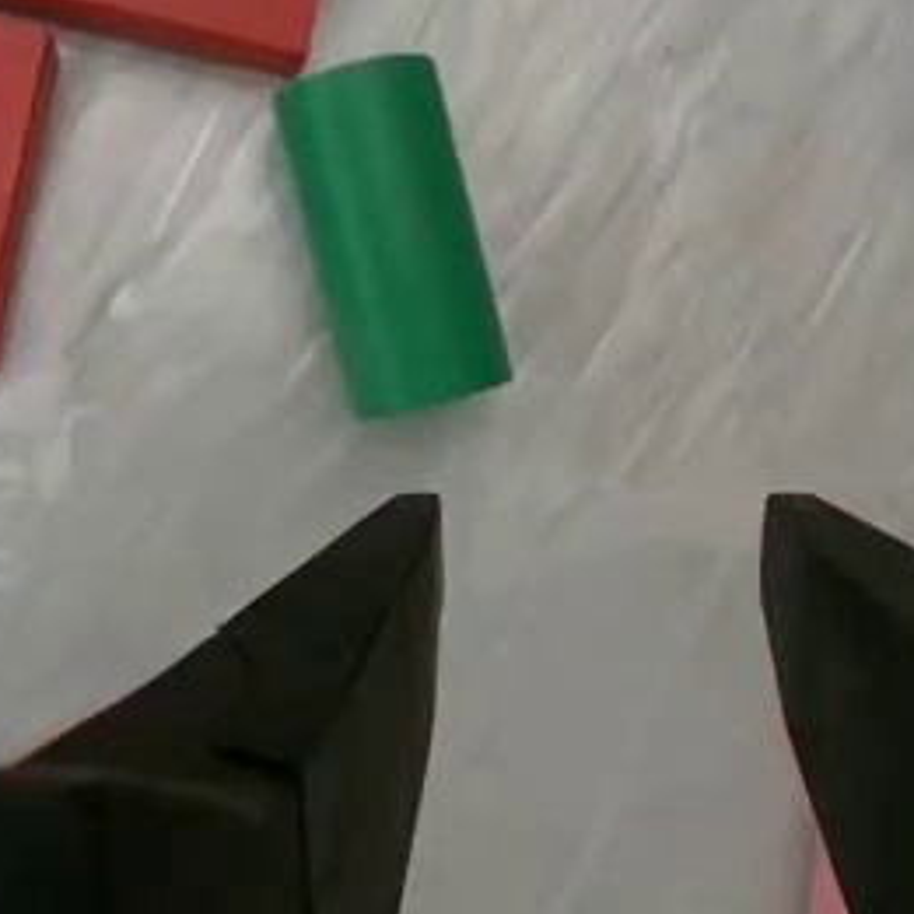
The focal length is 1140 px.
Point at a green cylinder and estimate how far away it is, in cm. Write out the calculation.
Pixel: (393, 229)
Opposite edges: (346, 63), (434, 406)
Size in pixels = sqrt((434 - 346)^2 + (406 - 63)^2) = 354 px
Physical size: about 6.1 cm
Distance = focal length * physical size / size in pixels = 1140 * 6.1 / 354 = 19.6 cm
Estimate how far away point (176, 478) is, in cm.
21.4
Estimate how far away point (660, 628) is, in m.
0.239
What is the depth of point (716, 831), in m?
0.242
